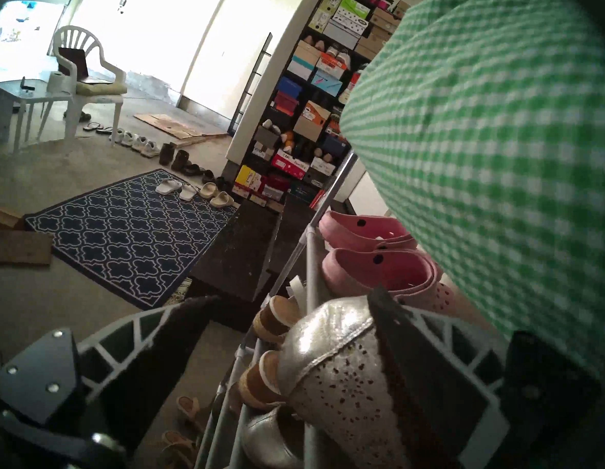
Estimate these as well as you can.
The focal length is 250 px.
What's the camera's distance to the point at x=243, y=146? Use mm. 2106 mm
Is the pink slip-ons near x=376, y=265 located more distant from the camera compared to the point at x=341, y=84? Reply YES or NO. NO
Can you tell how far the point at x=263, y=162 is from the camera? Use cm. 200.6 cm
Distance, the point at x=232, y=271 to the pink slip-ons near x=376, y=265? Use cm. 83.8 cm
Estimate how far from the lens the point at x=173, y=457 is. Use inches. 20.2 in
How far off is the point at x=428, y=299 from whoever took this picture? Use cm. 31.4 cm
